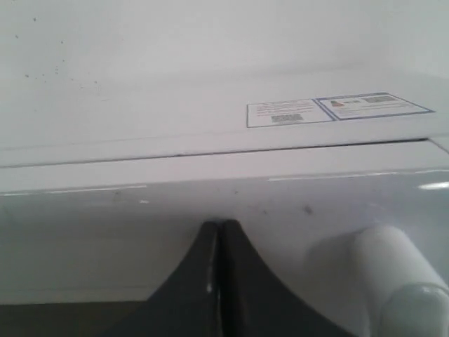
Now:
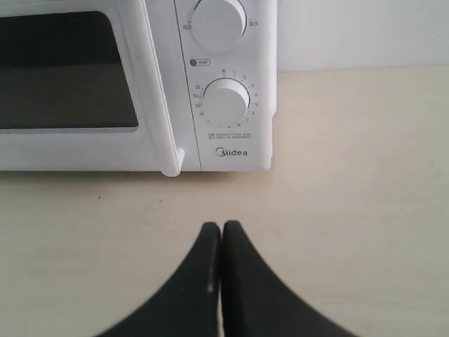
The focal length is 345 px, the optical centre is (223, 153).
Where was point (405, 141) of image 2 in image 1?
out of view
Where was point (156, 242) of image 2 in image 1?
out of view
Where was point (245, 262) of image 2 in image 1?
on the gripper
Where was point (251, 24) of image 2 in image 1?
out of view
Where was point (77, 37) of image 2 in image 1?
out of view
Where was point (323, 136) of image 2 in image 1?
out of view
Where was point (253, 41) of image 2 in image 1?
out of view
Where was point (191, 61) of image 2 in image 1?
out of view
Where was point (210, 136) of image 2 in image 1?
out of view
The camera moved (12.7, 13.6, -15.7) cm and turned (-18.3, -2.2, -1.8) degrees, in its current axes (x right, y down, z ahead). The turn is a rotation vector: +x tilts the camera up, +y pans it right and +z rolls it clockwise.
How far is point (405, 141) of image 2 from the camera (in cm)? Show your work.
Same point in image 1: out of view, so can't triangulate
Estimated depth ≈ 45.2 cm
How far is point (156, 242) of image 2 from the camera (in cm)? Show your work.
Same point in image 1: out of view, so can't triangulate
Estimated depth ≈ 35.1 cm
